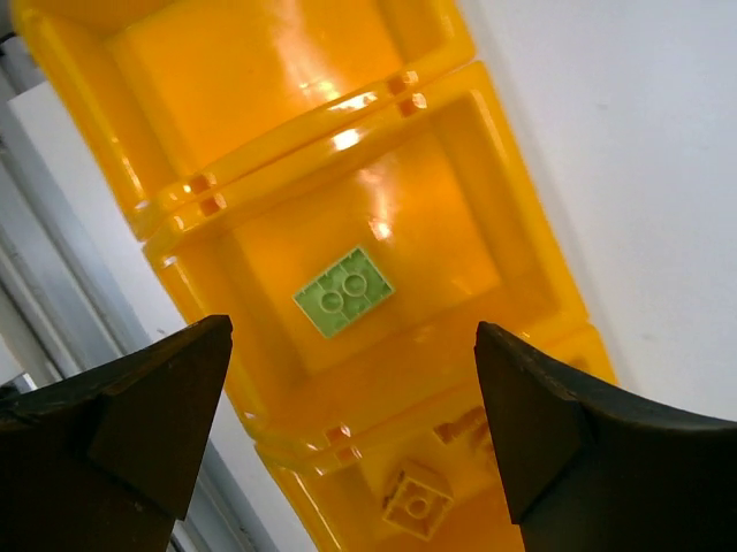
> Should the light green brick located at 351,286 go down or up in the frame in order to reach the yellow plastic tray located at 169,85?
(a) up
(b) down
(a)
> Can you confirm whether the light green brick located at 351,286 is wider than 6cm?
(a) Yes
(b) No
(b)
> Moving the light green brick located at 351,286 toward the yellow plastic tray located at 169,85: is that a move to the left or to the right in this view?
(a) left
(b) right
(a)
